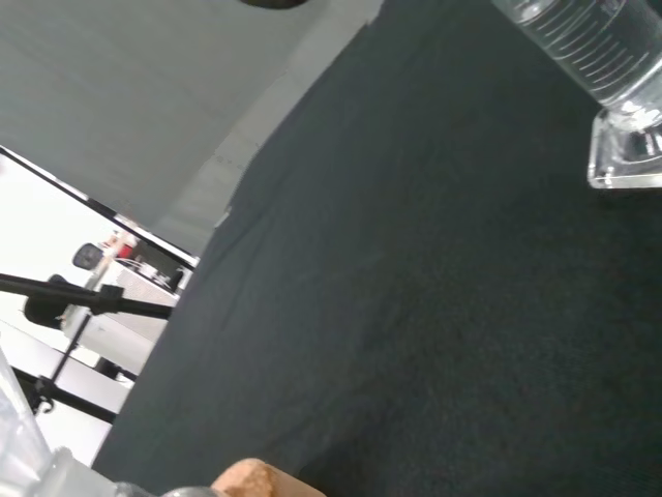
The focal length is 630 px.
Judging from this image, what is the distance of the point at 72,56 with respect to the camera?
79.61 inches

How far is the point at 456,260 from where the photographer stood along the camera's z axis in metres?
0.254

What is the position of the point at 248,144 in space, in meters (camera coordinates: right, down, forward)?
(-0.296, -0.366, 2.198)

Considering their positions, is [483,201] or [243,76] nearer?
[483,201]

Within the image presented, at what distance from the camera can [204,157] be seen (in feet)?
7.459

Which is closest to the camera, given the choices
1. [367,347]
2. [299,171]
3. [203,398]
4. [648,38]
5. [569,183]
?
[648,38]

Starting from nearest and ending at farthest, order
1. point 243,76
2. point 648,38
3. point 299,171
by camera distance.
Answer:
point 648,38, point 299,171, point 243,76

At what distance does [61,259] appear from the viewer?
6538 mm

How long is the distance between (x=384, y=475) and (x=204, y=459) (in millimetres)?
192

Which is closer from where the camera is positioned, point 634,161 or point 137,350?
point 634,161

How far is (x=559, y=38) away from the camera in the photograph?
0.565 ft

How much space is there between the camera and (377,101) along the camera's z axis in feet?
1.741

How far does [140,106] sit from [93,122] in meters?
0.206

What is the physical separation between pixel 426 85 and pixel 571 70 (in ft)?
0.866

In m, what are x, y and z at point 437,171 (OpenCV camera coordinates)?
(0.054, -0.041, 0.328)

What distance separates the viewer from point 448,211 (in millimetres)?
288

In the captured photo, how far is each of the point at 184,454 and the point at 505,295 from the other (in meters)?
0.275

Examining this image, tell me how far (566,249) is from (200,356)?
393mm

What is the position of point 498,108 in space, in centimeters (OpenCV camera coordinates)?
(8.0, -6.9, 31.0)

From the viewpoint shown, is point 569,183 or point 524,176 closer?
point 569,183

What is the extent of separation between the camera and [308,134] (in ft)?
2.361

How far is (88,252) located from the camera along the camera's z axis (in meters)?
6.397

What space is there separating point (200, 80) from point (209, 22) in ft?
0.680
